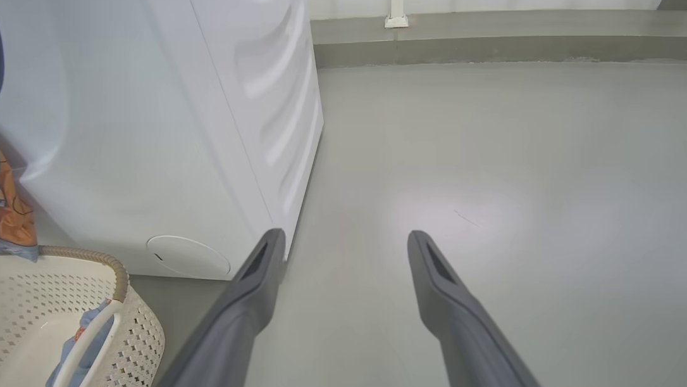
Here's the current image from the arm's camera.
Prompt: Estimate the depth separation of pixel column 513, row 146 relative to the round filter cover at pixel column 187, row 256. Report lengths in cm.
Response: 22.1

Prompt: Estimate the depth separation of pixel column 586, row 152 relative to pixel column 18, row 231. Report lengths in cm.
Response: 25.9

Prompt: Estimate the depth separation of pixel column 577, row 170 relative to the basket at pixel column 7, row 327. Report lengths in cm.
Response: 15.5

Prompt: Estimate the depth separation of pixel column 395, row 83 relative to pixel column 374, row 248. Report lengths in cm.
Response: 35.2

Prompt: Find the distance between pixel column 336, row 153 and the camera. Report lengths in cm.
Response: 63.9

Prompt: What is the true 3D distance from the round filter cover at pixel column 187, row 256 to pixel column 374, row 248 (cm)?
Response: 25.9

Prompt: Determine the distance from pixel column 577, row 170 to the basket at pixel column 7, row 327. Report lengths in cm.
Response: 92.1

